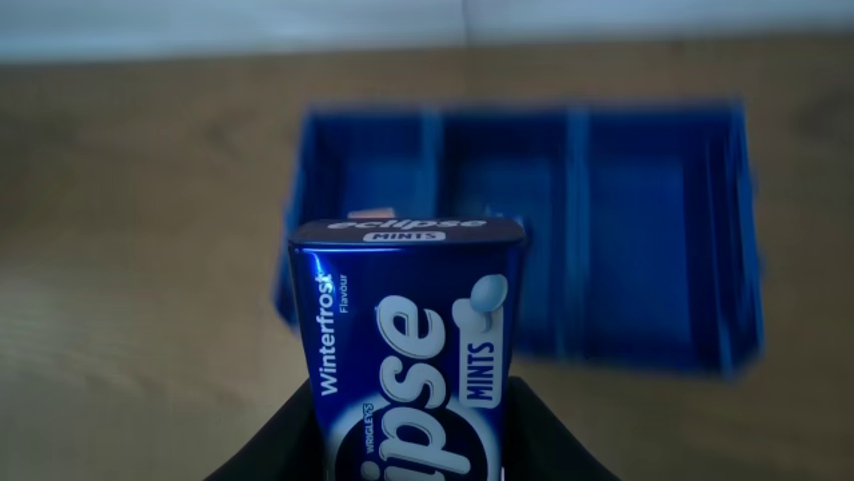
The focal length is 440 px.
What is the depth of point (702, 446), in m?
0.298
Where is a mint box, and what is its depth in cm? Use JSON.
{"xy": [407, 336], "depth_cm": 6.8}
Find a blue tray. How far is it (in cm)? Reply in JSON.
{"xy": [641, 241], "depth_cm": 34.0}
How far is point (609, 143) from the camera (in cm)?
32.5
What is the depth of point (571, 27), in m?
0.389
